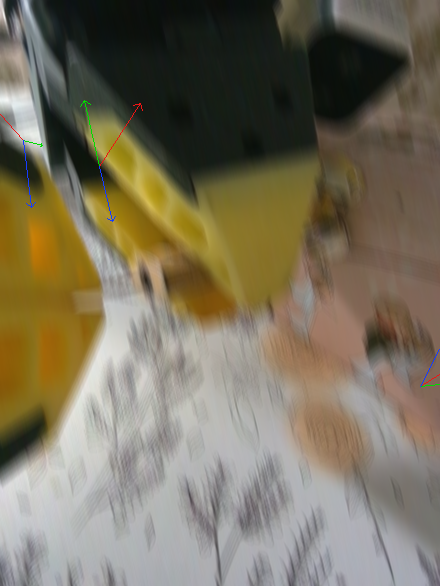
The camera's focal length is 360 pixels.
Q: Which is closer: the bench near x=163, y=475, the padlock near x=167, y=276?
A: padlock
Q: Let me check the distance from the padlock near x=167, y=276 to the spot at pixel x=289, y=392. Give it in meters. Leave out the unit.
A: 0.080
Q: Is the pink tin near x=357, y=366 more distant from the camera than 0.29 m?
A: No.
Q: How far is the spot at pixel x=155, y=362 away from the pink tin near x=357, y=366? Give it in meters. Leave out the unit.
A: 0.084
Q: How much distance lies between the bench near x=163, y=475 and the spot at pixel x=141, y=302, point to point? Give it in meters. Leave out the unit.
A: 0.089
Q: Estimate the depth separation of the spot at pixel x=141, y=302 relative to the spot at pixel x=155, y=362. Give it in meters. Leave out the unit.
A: 0.031
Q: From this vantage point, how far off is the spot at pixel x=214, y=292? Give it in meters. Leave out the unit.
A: 0.105
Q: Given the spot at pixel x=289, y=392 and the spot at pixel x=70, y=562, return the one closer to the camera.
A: spot at pixel x=70, y=562
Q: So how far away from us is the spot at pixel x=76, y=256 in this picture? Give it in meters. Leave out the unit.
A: 0.076
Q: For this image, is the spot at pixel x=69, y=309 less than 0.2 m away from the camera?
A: Yes.
